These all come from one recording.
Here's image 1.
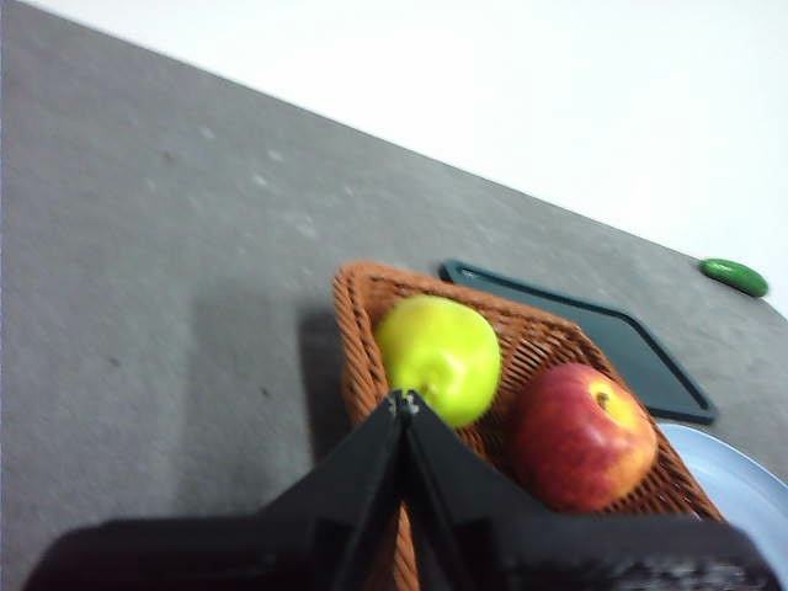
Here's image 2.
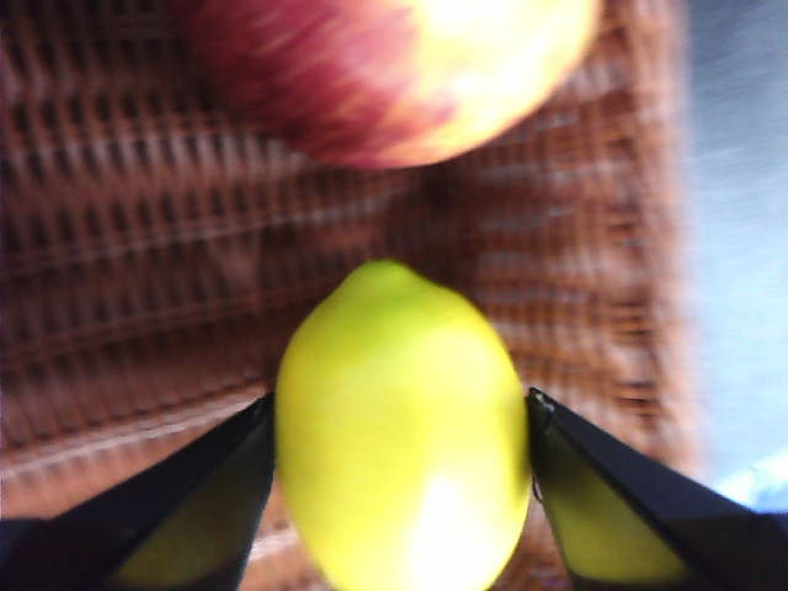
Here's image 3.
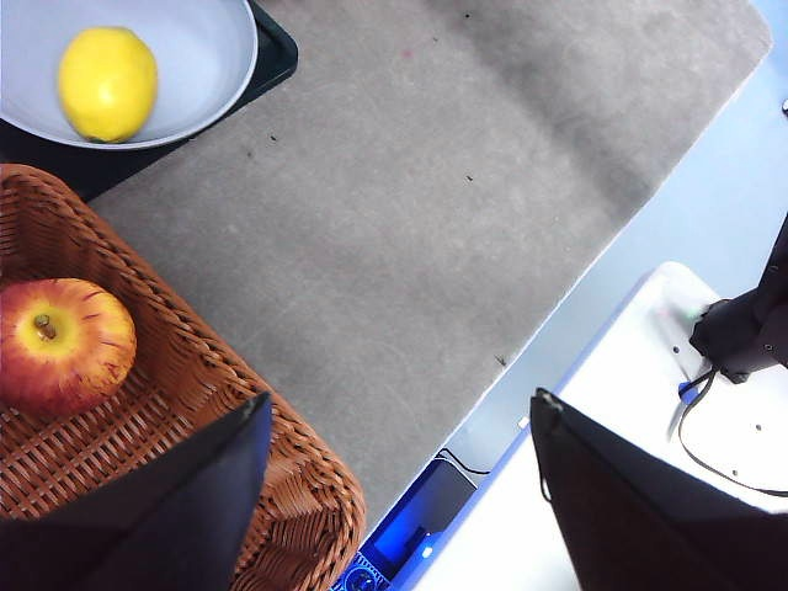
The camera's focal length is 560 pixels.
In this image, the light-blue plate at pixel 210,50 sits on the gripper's left.
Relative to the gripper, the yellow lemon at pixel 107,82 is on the left.
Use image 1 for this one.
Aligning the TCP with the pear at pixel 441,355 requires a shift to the right.
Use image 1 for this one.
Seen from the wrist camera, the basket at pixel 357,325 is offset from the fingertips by 2.3cm to the left.
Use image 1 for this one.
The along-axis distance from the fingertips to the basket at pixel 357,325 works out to 14.0cm.
